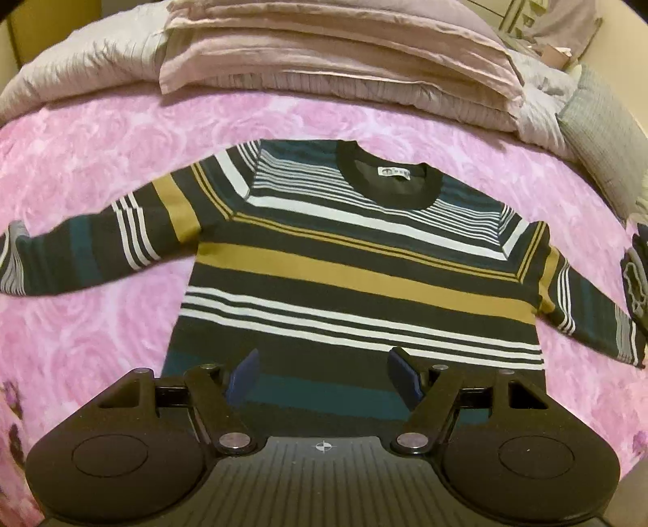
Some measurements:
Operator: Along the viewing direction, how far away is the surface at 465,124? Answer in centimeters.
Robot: That's 55.9 centimeters.
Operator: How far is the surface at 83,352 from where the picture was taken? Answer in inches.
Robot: It's roughly 9.1 inches from the lens.
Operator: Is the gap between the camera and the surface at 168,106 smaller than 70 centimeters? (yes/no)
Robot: yes
